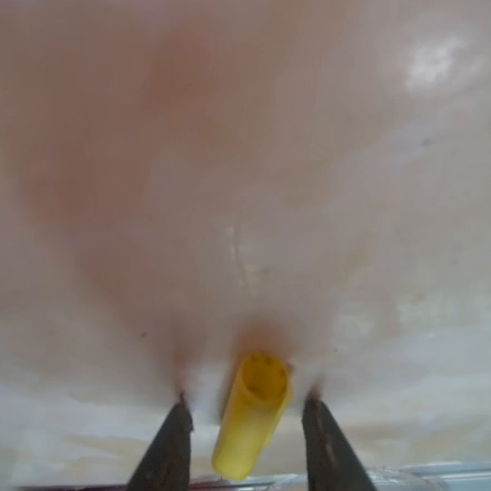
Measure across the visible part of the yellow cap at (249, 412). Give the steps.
Physical size ~ 1.3 cm
Opposite edges: (223, 406), (280, 420)
Apparent size = sqrt((280 - 223)**2 + (420 - 406)**2) = 59 px
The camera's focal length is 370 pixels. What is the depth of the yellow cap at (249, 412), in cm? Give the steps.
Depth = focal length * physical size / apparent size = 370 * 1.3 / 59 = 8.2 cm
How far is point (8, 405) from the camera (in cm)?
10.0
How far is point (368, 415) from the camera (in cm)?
9.9
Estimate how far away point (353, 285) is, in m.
0.067
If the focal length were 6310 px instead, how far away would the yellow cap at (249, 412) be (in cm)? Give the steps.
Depth = focal length * physical size / apparent size = 6310 * 1.3 / 59 = 139.0 cm
